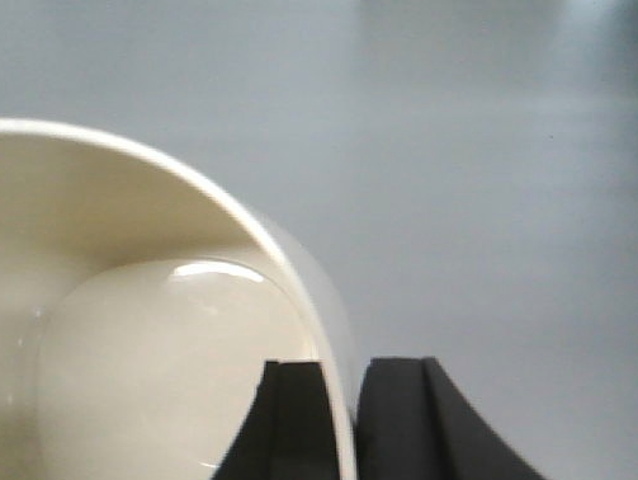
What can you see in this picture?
A cream-coloured, round, open container is on the left over a plain grey surface, with dark gripper fingers at the bottom edge.

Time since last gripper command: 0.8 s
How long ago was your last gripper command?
My last gripper command was 0.8 s ago.

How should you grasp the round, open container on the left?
Gently pinch its rim.

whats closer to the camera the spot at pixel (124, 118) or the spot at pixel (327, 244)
the spot at pixel (327, 244)

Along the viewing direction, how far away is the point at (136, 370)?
approx. 0.18 metres

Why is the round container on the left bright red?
It isn't red; it's cream or off-white.

